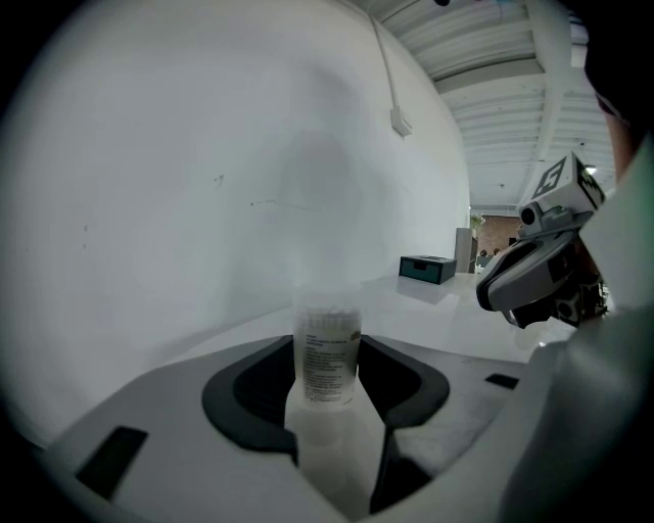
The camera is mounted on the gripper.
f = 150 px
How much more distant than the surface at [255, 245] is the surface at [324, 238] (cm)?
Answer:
8.1 centimeters
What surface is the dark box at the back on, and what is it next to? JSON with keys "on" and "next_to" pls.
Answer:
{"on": "white table", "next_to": "white wall"}
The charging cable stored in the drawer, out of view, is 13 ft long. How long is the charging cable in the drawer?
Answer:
13 ft
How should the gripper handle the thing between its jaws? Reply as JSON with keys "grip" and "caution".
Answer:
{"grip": "close both jaws evenly around the sides and keep it upright", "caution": "use light force so the plastic isn't crushed"}
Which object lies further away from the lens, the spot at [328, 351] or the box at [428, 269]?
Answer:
the box
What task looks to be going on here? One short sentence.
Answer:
A gripper is grasping or placing a labelled white container on a white table.
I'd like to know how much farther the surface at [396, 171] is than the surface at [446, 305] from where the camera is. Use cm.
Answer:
18.8 centimeters
